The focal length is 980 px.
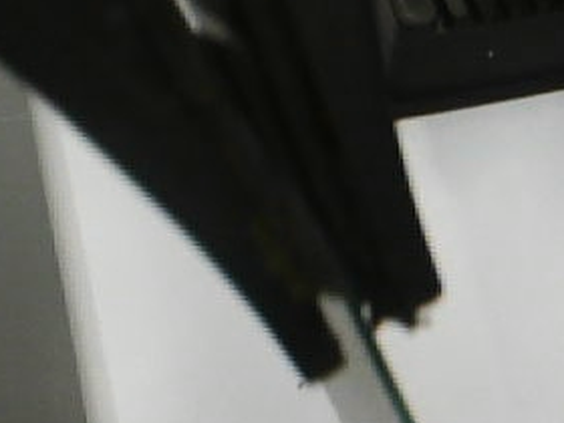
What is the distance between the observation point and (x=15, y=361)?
1051 mm

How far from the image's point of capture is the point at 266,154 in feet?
0.262

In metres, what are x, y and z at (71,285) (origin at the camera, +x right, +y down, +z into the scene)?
(-0.062, 0.022, 0.298)

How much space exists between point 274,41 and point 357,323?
0.085ft

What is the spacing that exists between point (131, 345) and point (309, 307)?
0.203 metres

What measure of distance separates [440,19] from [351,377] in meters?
0.247

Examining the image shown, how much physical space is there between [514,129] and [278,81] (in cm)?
24.9

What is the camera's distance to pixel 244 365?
0.280 meters

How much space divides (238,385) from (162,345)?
0.081 feet

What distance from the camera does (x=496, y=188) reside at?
306mm

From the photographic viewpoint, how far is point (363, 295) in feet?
0.289

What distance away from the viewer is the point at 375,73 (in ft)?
0.258

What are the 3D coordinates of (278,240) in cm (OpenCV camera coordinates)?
(0.0, 0.2, 8.2)

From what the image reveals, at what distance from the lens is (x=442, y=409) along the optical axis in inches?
10.88

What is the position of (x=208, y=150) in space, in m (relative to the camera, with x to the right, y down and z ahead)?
(-0.006, -0.005, 0.077)

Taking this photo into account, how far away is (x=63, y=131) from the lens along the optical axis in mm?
311

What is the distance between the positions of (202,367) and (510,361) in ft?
0.294

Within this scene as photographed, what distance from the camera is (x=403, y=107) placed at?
323 mm
